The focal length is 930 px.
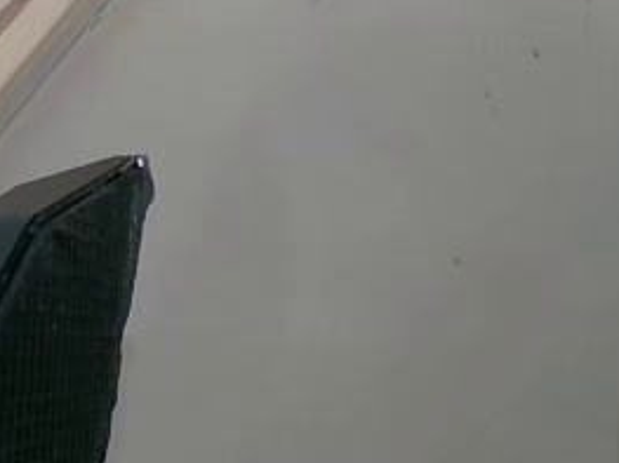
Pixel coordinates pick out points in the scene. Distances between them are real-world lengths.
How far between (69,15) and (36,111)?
1.9 cm

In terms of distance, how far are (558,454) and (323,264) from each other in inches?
1.61

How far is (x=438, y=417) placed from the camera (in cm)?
12.1

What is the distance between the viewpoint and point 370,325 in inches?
5.06

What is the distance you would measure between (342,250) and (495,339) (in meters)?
0.03

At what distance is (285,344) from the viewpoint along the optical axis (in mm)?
128

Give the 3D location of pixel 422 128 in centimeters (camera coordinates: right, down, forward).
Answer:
(1.8, -1.7, 14.7)

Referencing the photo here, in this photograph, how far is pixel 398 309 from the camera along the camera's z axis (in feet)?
0.42

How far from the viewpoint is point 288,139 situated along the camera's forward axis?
0.483 ft

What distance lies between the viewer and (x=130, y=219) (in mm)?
100

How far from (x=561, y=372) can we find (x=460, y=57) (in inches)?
2.29

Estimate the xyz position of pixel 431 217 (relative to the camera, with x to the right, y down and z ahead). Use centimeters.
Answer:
(1.8, -0.2, 13.8)

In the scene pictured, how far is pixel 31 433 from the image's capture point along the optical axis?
2.96 inches

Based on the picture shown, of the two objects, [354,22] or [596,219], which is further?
[354,22]

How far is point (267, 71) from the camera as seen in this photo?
156 millimetres

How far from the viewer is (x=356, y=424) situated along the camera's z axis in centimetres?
12.1

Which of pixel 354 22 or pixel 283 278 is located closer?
pixel 283 278

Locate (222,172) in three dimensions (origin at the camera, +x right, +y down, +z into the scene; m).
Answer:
(-0.013, -0.009, 0.145)

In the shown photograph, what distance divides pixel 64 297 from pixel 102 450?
1.9cm

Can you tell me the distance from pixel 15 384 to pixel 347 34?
0.336ft

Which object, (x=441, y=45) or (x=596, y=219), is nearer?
(x=596, y=219)
